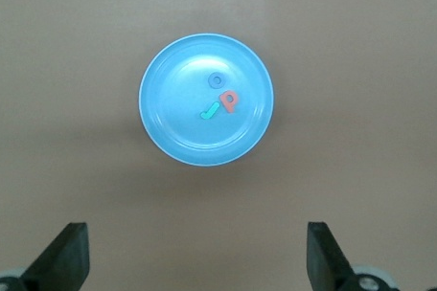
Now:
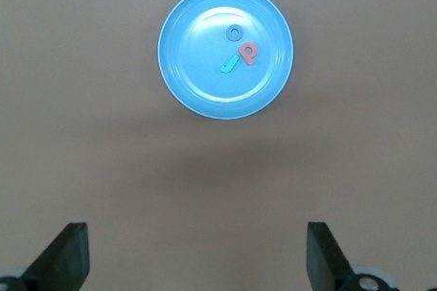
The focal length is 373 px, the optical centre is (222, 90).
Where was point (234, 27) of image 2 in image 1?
[216, 74]
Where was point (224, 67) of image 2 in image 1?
[205, 114]
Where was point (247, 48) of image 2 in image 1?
[228, 96]
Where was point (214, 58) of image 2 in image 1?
[195, 104]
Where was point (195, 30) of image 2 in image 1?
[177, 75]
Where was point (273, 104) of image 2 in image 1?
[250, 152]
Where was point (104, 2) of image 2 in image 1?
[87, 41]
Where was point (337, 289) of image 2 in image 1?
on the gripper
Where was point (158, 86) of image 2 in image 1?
[136, 129]
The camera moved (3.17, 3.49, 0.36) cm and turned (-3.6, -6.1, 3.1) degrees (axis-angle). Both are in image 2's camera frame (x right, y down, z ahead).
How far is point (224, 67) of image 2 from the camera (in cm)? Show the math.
In image 1: (205, 114)
Lens distortion: small
With the camera's turn undone = (205, 114) rotated by (3.6, 6.1, -3.1) degrees = (245, 90)
Disparity in y = 90 − 67 = 23 px
Pixels from centre = 90 − 90 = 0 px
Depth = (focal length × move down − pixels from centre × move ahead) ÷ disparity = (373 × 3.49 − 0 × 0.36) ÷ 23 = (1301.77 − 0) ÷ 23 = 1301.77 ÷ 23 = 56.6 cm
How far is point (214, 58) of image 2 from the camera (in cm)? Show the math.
In image 1: (195, 104)
Lens distortion: small
With the camera's turn undone = (195, 104) rotated by (3.6, 6.1, -3.1) degrees = (235, 81)
Disparity in y = 81 − 58 = 23 px
Pixels from centre = 81 − 90 = -9 px
Depth = (focal length × move down − pixels from centre × move ahead) ÷ disparity = (373 × 3.49 − (-9) × 0.36) ÷ 23 = (1301.77 − (-3.24)) ÷ 23 = 1305.01 ÷ 23 = 56.7 cm
